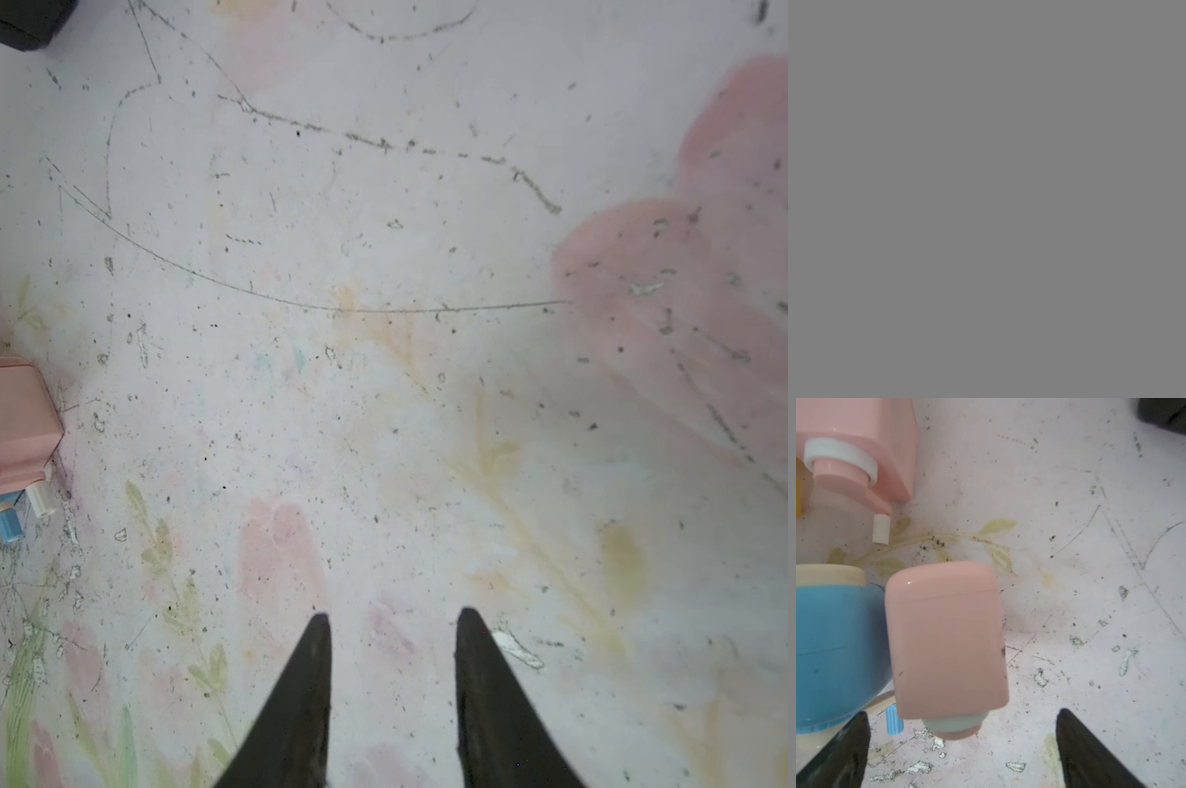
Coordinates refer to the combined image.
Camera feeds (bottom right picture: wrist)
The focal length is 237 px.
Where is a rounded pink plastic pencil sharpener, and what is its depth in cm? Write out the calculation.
Location: (944, 637)
Edge pixels: (938, 562), (957, 734)
Span in the image = √((957 − 938)² + (734 − 562)²) = 173 px
Physical span ≈ 7.2 cm
Distance = focal length × physical span ÷ span in the image = 237 × 7.2 ÷ 173 = 9.9 cm
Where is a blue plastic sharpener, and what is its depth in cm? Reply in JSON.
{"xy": [813, 648], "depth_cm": 9.9}
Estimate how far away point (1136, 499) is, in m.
0.18
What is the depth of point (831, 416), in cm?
10.8
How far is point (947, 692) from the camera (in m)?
0.10
